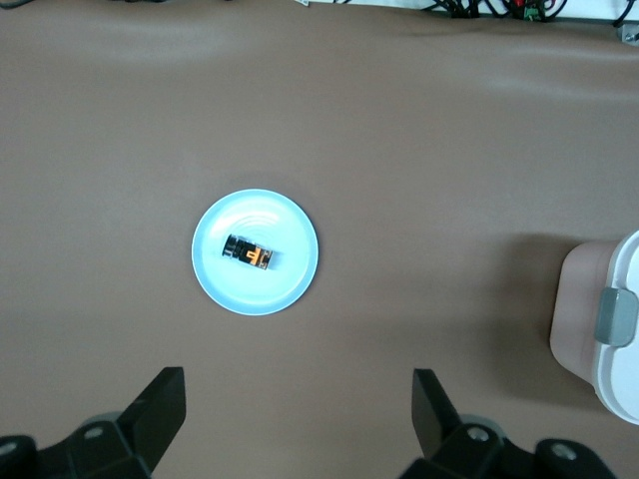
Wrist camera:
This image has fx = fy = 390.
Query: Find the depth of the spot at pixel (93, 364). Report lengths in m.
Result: 0.583
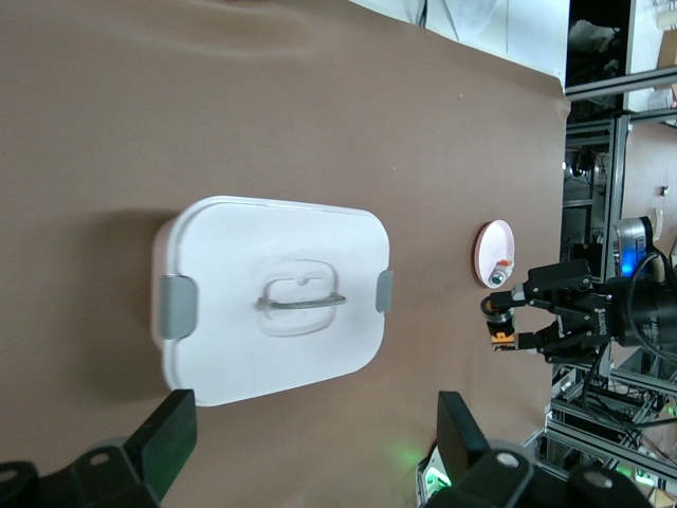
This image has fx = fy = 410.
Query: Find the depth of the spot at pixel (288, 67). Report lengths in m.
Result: 0.651
